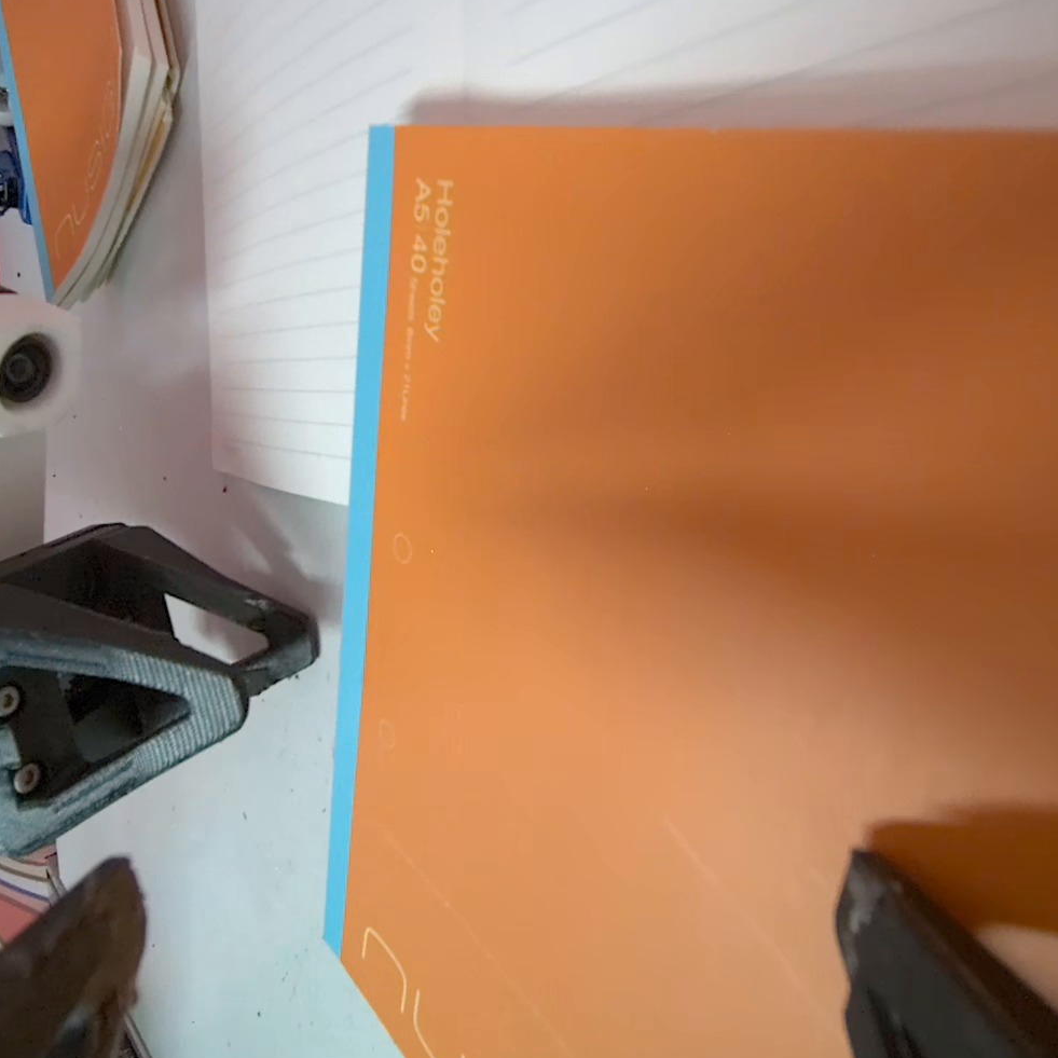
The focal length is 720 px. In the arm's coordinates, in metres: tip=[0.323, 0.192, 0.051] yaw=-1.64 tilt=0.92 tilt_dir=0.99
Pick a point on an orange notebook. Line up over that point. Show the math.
Orange notebook: pixel (867, 448)
Where the gripper would land: (681, 802)
Gap right in the picture ~ 0.029 m
Gap up in the picture ~ 0.055 m
Picture right, in the arm's axes = (cos(yaw), sin(yaw)) = (cos(-1.64), sin(-1.64)) = (-0.069, -0.998)
Picture up, in the arm's axes = (-sin(yaw), cos(yaw)) = (0.998, -0.069)
Move = gap right * picture right + gap up * picture up = 0.029 * (-0.069, -0.998) + 0.055 * (0.998, -0.069) = (0.053, -0.033) m
New position = tip + move = (0.323, 0.192) + (0.053, -0.033) = (0.376, 0.159) m
Distance to move = sqrt(0.053**2 + (-0.033)**2) = 0.062 m
Lined up already (within 0.02 m)? 0.062 >= 0.02, so no
